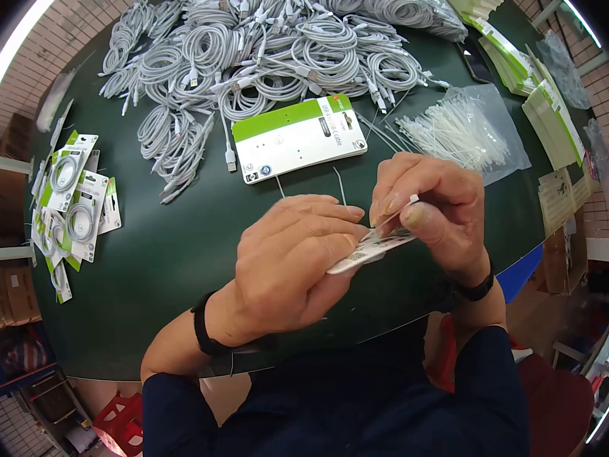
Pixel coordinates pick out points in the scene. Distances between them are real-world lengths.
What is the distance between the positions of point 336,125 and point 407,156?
0.195 metres

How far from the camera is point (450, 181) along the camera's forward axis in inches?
5.10

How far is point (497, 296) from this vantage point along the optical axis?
0.236 metres

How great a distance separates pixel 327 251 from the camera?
0.130m

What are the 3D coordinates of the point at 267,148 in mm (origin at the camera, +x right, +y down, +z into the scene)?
(-53, -113, 320)

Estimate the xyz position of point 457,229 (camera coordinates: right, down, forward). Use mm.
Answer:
(112, 0, 147)

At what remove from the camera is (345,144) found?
315mm

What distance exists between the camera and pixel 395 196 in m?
0.138

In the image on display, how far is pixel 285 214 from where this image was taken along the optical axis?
0.550 feet

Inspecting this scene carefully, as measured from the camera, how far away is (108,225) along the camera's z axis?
340 millimetres

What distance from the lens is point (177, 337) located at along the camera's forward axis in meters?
0.233

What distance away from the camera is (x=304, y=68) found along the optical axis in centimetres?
28.4

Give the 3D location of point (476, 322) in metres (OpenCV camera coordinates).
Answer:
(0.239, 0.125, 0.241)
